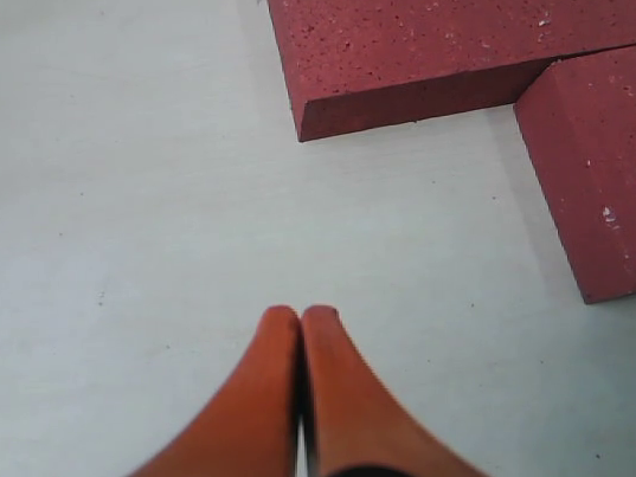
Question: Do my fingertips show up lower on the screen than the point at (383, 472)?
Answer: No.

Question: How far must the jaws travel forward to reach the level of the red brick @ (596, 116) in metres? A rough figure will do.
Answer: 0.19 metres forward.

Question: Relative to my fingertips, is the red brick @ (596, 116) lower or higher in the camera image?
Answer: In the camera image, the red brick @ (596, 116) appears higher than the fingertips.

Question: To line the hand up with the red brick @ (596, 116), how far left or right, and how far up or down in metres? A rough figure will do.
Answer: 0.15 metres right and 0.01 metres up to line up with the red brick @ (596, 116).

